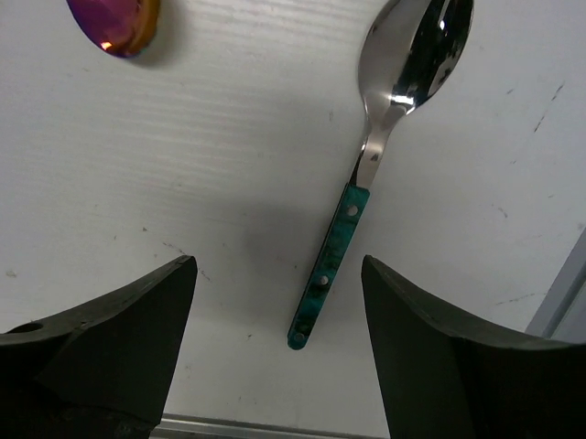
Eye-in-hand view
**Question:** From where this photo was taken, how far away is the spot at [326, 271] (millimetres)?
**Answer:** 203 mm

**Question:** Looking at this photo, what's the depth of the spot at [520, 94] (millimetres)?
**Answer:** 175 mm

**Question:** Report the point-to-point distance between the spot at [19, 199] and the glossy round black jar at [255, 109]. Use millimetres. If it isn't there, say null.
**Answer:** null

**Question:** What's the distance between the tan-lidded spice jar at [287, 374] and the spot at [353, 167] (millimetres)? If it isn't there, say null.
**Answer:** null

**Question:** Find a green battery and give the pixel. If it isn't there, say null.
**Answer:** null

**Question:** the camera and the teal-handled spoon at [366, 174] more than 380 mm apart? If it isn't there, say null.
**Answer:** nope

